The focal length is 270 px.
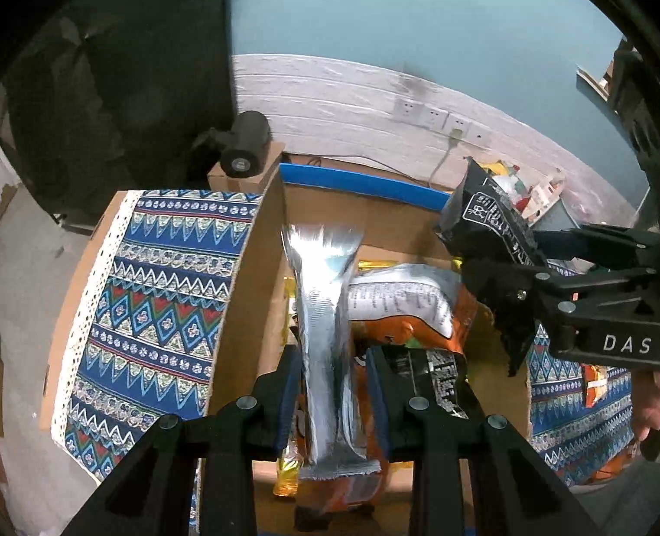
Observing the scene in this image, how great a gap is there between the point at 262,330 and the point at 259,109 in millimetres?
784

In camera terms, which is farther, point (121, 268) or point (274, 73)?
point (274, 73)

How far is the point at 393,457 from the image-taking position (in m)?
0.060

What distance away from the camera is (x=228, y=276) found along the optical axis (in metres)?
0.301

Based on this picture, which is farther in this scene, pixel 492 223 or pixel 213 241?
pixel 213 241

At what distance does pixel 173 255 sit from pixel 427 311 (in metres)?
0.303

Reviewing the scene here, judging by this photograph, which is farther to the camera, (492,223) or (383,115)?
(383,115)

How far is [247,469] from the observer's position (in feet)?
0.163

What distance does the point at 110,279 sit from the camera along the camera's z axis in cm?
26.7

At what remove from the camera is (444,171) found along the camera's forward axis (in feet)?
2.836

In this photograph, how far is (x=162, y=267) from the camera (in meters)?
0.291

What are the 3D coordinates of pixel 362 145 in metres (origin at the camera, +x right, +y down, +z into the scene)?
(0.112, -0.422, 0.841)

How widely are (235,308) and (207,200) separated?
0.223 metres

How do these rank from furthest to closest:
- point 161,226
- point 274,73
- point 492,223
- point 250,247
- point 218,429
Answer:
point 274,73
point 161,226
point 250,247
point 492,223
point 218,429

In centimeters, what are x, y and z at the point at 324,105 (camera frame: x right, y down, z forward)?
(-1.7, -51.0, 72.2)

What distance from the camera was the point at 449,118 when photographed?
68.2 cm

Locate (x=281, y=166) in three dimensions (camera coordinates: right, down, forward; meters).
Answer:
(-0.045, -0.096, 0.235)

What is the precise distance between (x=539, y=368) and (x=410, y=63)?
0.774m

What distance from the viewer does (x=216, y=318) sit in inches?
11.00

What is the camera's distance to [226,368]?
161mm

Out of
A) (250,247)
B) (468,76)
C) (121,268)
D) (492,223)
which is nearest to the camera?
(492,223)

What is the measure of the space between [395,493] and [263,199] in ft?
1.012

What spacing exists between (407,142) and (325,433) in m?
0.895
